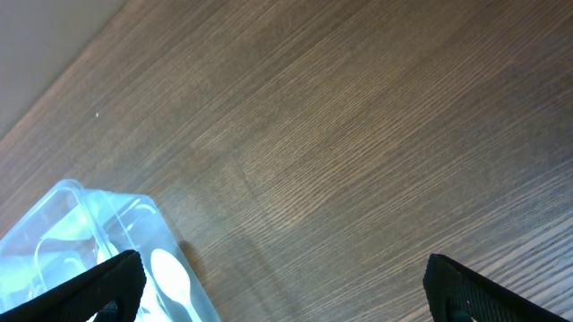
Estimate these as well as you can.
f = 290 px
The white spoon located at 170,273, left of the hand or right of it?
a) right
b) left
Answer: b
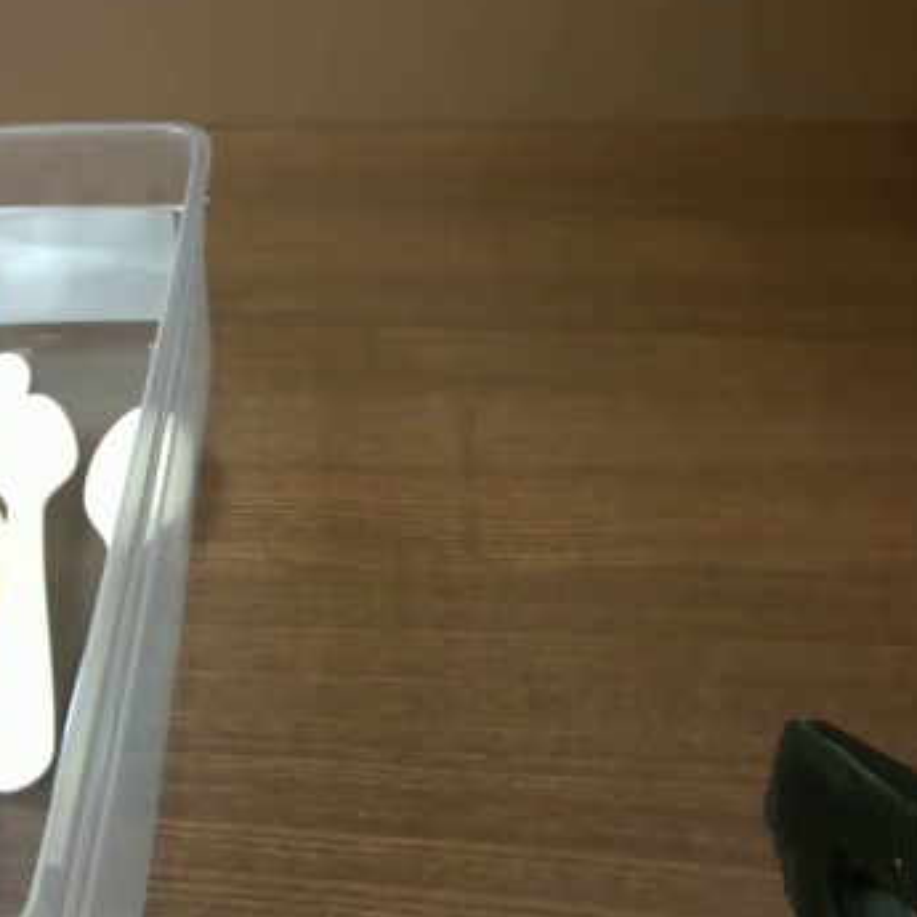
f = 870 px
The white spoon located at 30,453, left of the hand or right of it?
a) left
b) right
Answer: a
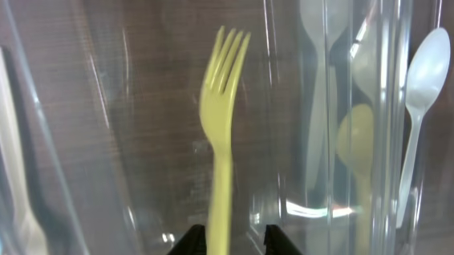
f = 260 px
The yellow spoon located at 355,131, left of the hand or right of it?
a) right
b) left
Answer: a
